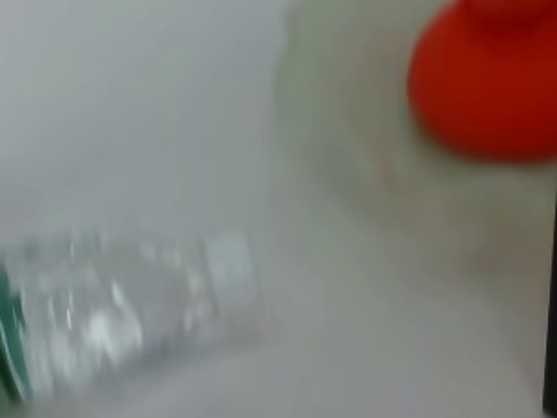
The point at (476, 133) has a depth from the camera of 47.9 cm.
Of the point at (245, 17) and the point at (345, 358), the one sitting further away is the point at (245, 17).
Measured from the camera, the point at (107, 288) is 39.6 cm away.
The distance between the lens and the point at (242, 33) is 60.9 cm.
Looking through the camera, the point at (234, 108) is about 55.4 cm away.
The camera is separated from the point at (271, 377) by 41.7 cm.
